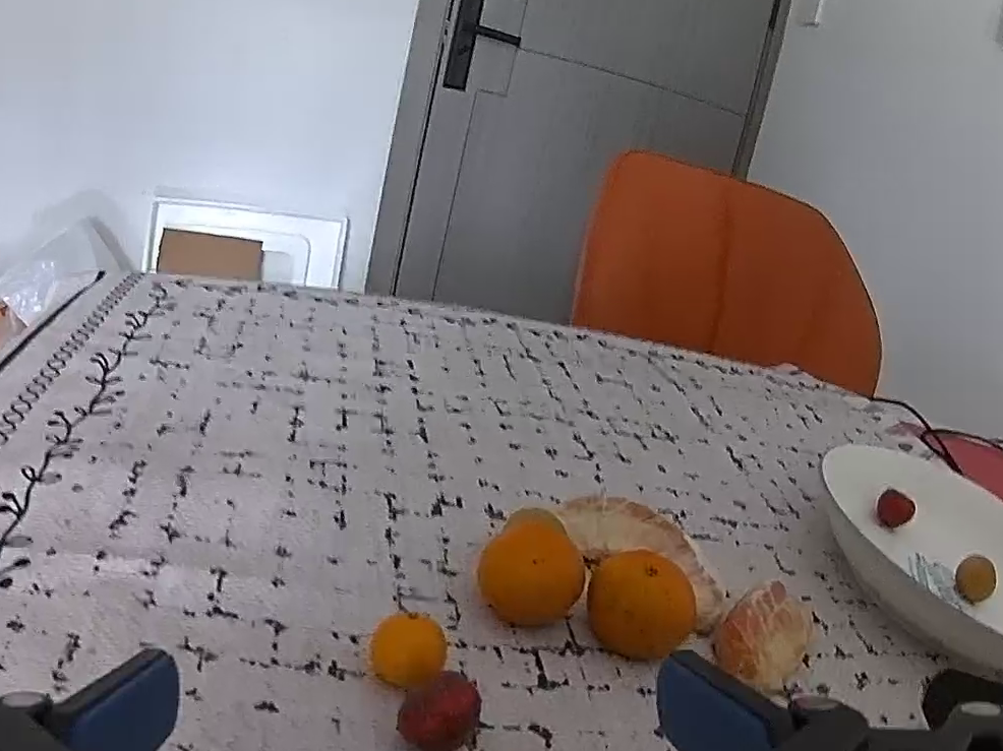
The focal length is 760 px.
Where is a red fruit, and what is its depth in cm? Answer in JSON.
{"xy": [439, 714], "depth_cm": 21.1}
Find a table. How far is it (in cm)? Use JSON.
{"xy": [224, 460], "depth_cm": 32.8}
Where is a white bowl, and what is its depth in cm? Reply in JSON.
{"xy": [877, 572], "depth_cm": 31.4}
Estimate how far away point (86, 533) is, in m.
0.269
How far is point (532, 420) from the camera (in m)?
0.428
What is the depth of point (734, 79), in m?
1.577
